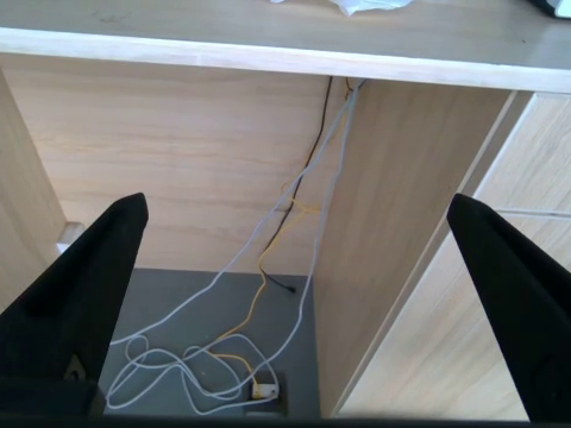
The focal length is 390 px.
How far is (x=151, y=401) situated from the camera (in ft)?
3.519

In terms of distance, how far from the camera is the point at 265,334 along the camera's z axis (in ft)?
3.959

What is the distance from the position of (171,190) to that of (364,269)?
591 mm

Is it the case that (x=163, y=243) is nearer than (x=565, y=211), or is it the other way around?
(x=565, y=211)

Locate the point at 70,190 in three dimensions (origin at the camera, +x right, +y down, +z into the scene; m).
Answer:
(-0.599, -0.064, 1.082)

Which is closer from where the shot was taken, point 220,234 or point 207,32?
point 207,32

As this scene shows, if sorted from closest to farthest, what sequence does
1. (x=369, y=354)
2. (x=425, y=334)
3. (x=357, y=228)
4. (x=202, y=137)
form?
(x=425, y=334) < (x=369, y=354) < (x=357, y=228) < (x=202, y=137)

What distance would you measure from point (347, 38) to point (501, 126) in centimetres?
22.4

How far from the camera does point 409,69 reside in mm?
225

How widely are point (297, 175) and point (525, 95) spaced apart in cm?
70.7

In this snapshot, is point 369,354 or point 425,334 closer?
point 425,334

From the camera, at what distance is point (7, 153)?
87.2cm

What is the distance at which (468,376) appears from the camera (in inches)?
28.02

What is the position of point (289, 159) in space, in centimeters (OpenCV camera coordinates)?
(1.1, -13.7, 101.2)

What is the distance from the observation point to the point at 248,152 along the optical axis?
999 millimetres

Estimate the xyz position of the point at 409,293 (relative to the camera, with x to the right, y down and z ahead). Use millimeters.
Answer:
(176, 112, 562)

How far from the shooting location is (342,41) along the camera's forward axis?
244 millimetres

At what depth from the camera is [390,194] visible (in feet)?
2.155

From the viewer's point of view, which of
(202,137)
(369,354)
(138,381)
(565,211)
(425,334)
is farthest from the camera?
(138,381)

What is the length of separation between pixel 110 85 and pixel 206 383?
0.823m

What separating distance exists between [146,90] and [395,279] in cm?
66.8

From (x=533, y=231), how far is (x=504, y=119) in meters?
0.143

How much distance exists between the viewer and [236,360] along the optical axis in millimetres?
1149
